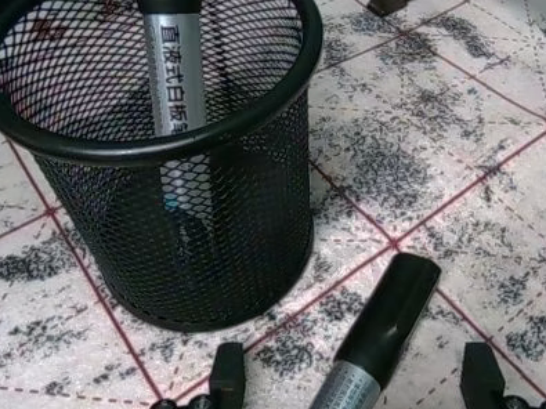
Any idea how far the spot at pixel (296, 36) is from the spot at pixel (521, 133), in millimetres? Answer: 136 mm
When you look at this photo, can you tell me which of the two, the spot at pixel (521, 133) or the spot at pixel (199, 400), is positioned farther away from the camera that took it? Answer: the spot at pixel (521, 133)
what is distance of the spot at pixel (11, 8) to the camera
[millimetres] Answer: 157 mm
